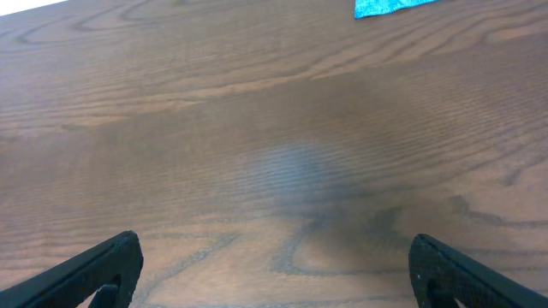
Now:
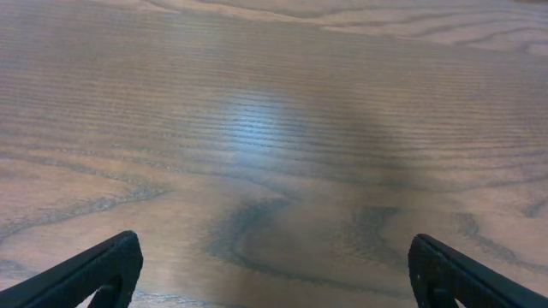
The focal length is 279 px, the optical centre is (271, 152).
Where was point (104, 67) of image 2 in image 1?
[169, 159]
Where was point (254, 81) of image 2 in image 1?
[273, 139]
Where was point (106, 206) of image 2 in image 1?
[201, 257]
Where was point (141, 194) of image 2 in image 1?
[221, 243]
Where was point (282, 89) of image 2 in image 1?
[294, 139]
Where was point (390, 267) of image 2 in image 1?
[405, 251]
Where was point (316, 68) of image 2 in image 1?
[315, 113]
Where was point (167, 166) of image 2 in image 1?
[231, 219]
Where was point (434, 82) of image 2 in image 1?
[410, 95]
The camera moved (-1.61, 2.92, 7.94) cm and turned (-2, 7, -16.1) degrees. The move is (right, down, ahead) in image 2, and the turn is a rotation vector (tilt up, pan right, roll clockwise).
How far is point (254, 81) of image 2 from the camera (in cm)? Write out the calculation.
Same point in image 1: (273, 139)
Lens distortion: small
Corrected for the turn = (273, 139) rotated by (2, -7, 16.1) degrees = (244, 126)
Disparity in y = 126 - 81 = 45 px
Pixels from centre = 126 - 152 = -26 px
Depth = (focal length · move down - pixels from centre · move ahead) / disparity = (279 · 2.92 - (-26) · 7.94) / 45 = (814.68 - (-206.44)) / 45 = 1021.12 / 45 = 22.7 cm
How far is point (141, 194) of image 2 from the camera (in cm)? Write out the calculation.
Same point in image 1: (221, 243)
Lens distortion: small
Corrected for the turn = (221, 243) rotated by (2, -7, 16.1) degrees = (163, 213)
Disparity in x = 163 - 141 = 22 px
Pixels from centre = 163 - 271 = -108 px
Depth = (focal length · move right - pixels from centre · move ahead) / disparity = (279 · (-1.61) - (-108) · 7.94) / 22 = (-449.19 - (-857.52)) / 22 = 408.33 / 22 = 18.6 cm
